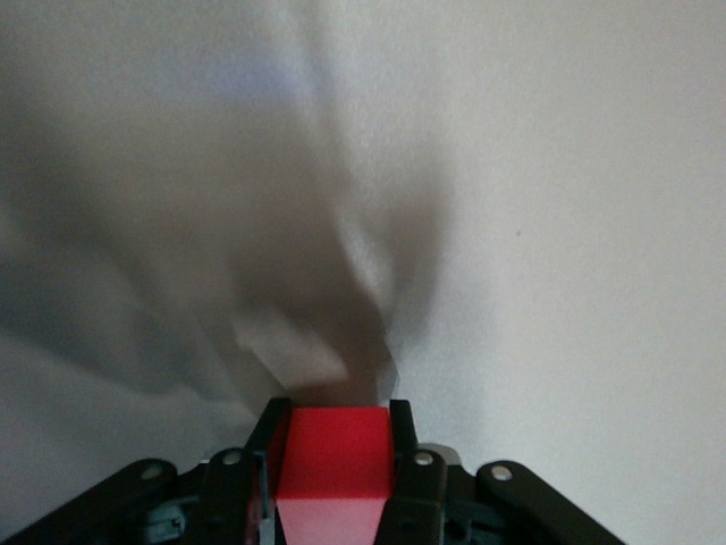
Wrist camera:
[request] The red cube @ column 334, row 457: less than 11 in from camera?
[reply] Yes.
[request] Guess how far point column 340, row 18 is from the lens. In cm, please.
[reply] Approx. 10.3 cm.
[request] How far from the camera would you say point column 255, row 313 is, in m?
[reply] Approx. 0.138 m.
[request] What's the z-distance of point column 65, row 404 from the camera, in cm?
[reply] Approx. 14.5 cm.
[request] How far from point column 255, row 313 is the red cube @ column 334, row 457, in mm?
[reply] Approx. 50 mm.
